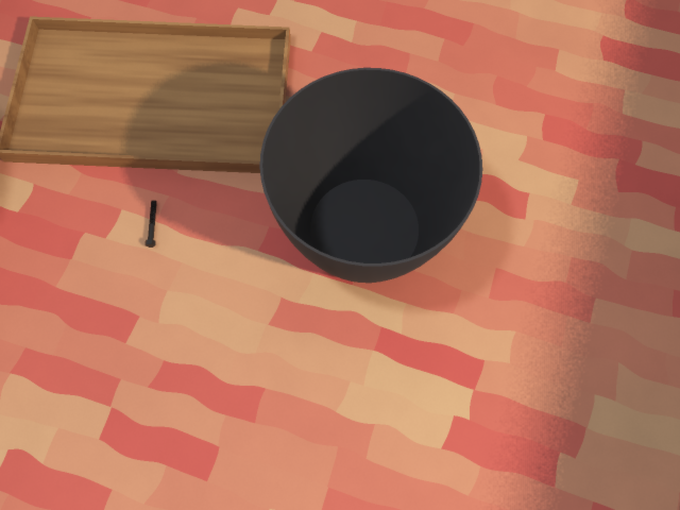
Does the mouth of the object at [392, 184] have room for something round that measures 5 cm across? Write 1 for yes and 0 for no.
1
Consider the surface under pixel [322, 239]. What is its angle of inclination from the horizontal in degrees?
0 deg.
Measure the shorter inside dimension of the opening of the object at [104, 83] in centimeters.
8 cm.
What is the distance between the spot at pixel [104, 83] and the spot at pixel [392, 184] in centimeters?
17 cm.
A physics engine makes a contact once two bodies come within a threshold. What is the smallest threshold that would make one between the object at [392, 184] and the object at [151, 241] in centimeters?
7 cm.
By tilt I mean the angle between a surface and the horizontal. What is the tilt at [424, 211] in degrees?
70 deg.
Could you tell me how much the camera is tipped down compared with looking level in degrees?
70 deg.
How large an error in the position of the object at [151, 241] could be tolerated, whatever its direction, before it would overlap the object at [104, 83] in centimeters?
2 cm.
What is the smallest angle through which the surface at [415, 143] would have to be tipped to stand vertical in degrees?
14 deg.
